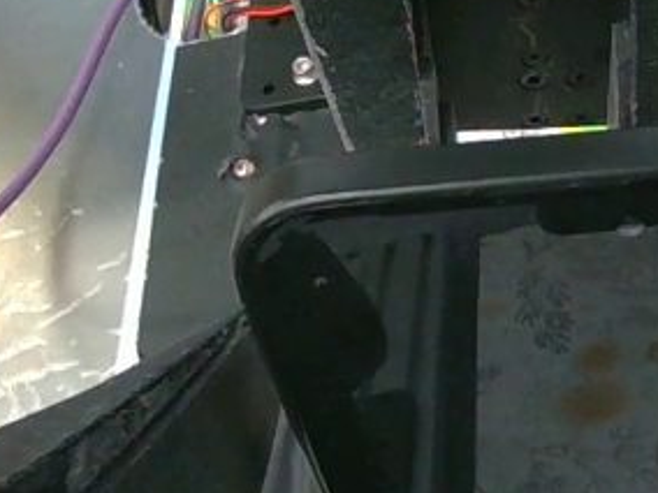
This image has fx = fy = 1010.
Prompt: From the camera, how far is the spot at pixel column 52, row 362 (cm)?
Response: Roughly 47.4 cm.

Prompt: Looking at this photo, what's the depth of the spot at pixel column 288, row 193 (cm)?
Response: 11.0 cm, roughly.

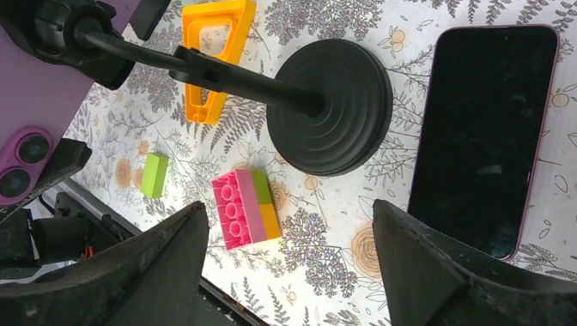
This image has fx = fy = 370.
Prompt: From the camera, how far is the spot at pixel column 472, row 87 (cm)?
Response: Roughly 23.9 cm.

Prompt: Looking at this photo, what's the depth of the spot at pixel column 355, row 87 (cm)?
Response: 28.1 cm, roughly.

